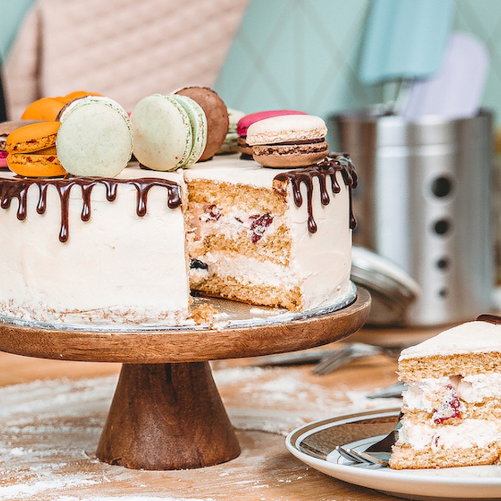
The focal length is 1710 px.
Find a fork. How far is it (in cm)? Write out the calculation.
Position in the image: (352, 356)
Edge pixels: (312, 368), (403, 346)
Apparent size = √((403 - 312)² + (368 - 346)²) = 94 px
True size ≈ 7.0 cm
Distance = focal length · true size / apparent size = 1710 · 7.0 / 94 = 127.3 cm
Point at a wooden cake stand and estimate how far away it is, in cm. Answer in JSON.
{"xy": [166, 377], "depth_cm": 103.6}
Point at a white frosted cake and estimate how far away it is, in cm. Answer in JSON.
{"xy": [158, 241], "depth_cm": 97.0}
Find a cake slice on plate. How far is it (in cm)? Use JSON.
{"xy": [478, 396], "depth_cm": 94.7}
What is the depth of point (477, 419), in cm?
95.2
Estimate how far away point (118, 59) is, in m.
1.363
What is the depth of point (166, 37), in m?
1.379
